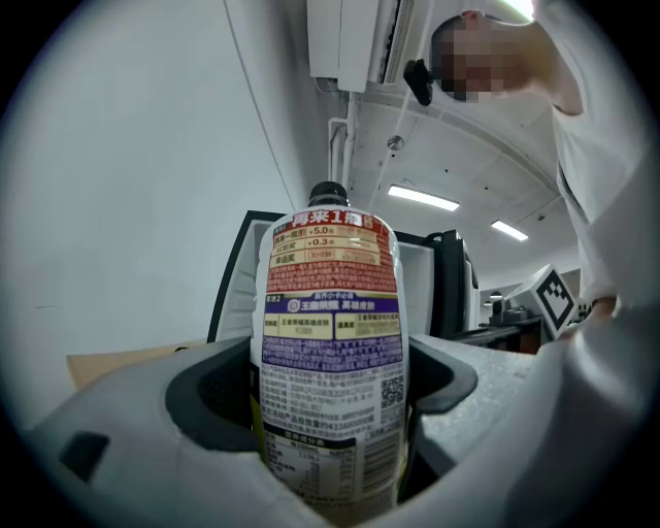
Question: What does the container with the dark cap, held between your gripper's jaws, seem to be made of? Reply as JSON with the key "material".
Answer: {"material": "plastic"}

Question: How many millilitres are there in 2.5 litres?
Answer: 2500 millilitres

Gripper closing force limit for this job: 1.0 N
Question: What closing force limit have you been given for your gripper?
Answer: 1.0 N

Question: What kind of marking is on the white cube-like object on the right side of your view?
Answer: A black-and-white square marker

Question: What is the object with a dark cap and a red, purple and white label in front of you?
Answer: A bottle

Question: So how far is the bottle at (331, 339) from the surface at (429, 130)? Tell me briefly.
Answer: Measured point to point, the bottle at (331, 339) and the surface at (429, 130) are 105.1 inches apart.

